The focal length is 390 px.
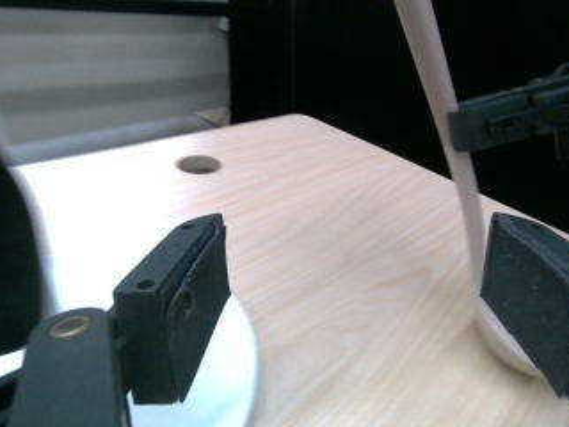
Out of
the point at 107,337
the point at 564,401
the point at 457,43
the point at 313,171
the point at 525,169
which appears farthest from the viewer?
the point at 457,43

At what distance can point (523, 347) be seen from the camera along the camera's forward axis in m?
0.08

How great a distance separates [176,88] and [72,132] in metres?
0.43

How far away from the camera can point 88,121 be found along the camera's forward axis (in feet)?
4.70

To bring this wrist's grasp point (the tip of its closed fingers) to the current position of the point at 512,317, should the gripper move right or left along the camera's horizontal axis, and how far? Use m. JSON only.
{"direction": "right", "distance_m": 0.033}

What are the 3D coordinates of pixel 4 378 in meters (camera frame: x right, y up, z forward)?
(-0.044, -0.026, 0.065)

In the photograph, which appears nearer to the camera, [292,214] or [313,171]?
[292,214]

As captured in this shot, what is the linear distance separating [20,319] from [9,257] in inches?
0.78

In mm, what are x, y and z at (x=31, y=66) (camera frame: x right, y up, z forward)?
(-764, 446, 1237)

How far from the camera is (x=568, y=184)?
35.08 inches

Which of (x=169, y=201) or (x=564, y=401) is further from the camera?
(x=169, y=201)

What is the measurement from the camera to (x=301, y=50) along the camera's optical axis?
1438mm

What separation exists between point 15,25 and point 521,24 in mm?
1393

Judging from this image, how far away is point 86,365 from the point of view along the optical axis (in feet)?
0.19

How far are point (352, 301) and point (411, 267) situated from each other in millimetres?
74

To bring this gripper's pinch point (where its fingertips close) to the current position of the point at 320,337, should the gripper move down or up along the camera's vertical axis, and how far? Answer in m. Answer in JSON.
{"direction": "down", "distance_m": 0.077}

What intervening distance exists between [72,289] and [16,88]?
1.25 metres

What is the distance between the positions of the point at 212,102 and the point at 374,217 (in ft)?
5.01

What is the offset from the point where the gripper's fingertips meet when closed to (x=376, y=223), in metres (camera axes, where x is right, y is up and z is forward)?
(0.074, -0.003, 0.277)

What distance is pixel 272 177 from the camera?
1.489 ft

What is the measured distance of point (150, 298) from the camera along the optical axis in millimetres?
69

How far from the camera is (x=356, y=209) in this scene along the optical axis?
41.0cm

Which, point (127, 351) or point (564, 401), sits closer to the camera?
point (127, 351)

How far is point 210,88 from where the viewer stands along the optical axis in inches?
68.35

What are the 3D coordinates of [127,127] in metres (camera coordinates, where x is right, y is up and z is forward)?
(-0.603, 0.334, 1.548)

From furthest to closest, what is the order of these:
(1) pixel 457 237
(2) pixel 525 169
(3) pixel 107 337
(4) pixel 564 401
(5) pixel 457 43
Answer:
(5) pixel 457 43, (2) pixel 525 169, (1) pixel 457 237, (4) pixel 564 401, (3) pixel 107 337

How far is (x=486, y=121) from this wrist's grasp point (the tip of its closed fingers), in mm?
137
